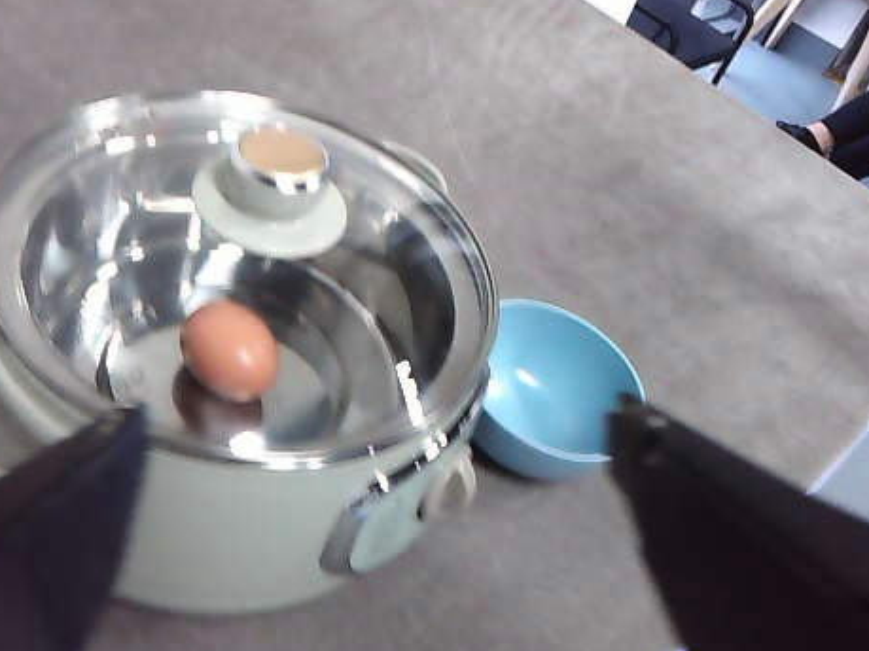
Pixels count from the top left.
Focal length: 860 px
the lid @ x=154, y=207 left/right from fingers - 12 cm left.
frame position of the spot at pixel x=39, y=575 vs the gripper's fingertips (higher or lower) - Lower.
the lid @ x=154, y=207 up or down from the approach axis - Down.
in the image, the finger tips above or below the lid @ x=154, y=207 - Below.
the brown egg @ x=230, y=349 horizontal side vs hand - Left.
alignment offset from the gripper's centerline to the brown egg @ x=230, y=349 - 7 cm left; 12 cm down.
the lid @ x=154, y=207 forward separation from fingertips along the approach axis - 32 cm.
